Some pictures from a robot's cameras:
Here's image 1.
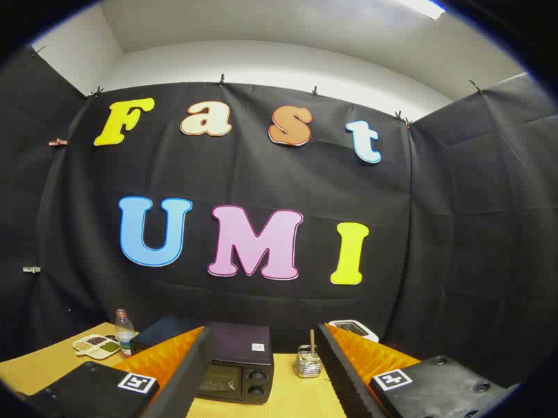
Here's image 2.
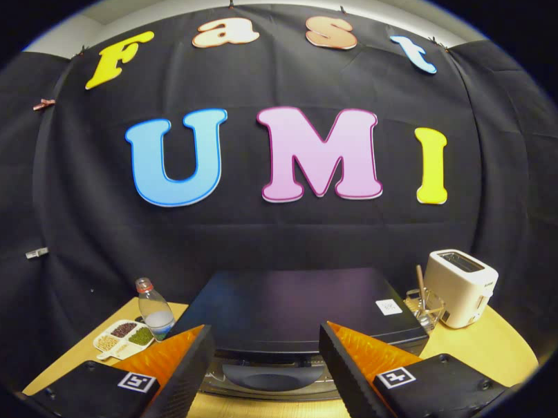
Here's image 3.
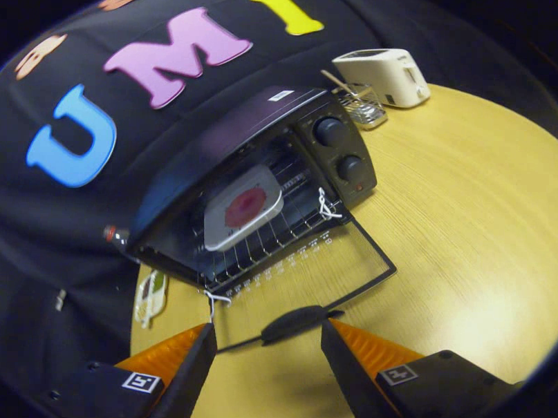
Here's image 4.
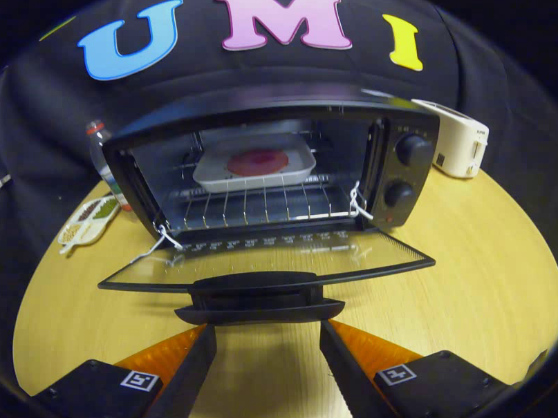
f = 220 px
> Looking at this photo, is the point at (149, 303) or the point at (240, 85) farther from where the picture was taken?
the point at (240, 85)
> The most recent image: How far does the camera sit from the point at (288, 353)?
0.174 m
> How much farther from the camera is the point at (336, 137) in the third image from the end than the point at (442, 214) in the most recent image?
0.255 m
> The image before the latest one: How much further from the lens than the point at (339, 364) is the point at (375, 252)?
0.187 m
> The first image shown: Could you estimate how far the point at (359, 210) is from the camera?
0.932 m
